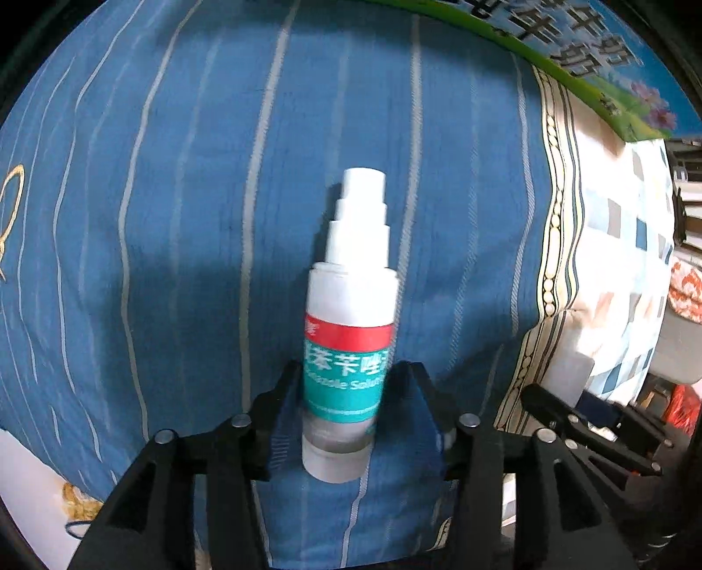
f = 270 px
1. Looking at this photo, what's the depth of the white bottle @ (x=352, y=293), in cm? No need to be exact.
8
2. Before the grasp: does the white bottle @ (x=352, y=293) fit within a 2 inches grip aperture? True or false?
True.
